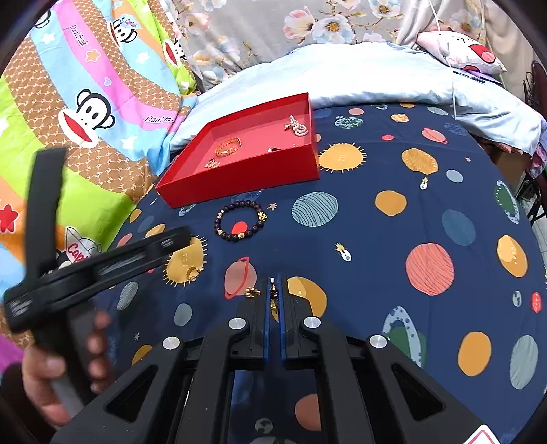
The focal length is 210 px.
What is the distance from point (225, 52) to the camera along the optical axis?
0.849m

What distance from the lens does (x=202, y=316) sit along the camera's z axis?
18.1 centimetres

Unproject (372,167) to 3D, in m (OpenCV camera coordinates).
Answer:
(0.119, -0.076, 0.231)

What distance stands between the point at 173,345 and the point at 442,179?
281mm

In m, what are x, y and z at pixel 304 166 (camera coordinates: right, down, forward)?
(0.034, -0.072, 0.233)

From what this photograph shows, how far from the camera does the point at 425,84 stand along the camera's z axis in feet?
1.002

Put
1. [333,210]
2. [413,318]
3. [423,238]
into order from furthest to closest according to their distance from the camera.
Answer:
[333,210]
[423,238]
[413,318]

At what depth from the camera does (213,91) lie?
808mm

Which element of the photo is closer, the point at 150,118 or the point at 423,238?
the point at 423,238

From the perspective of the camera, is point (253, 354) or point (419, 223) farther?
point (419, 223)

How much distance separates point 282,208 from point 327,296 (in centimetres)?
11.4

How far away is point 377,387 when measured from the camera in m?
0.047

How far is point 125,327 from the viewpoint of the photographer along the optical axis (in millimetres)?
196

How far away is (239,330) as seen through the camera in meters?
0.074

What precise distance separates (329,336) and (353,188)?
0.604ft

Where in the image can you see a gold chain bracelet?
(252, 292)

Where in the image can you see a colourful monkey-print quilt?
(85, 112)

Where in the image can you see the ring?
(192, 272)

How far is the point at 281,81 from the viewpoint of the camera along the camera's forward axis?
1.793 feet

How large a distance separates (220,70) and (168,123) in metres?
0.738
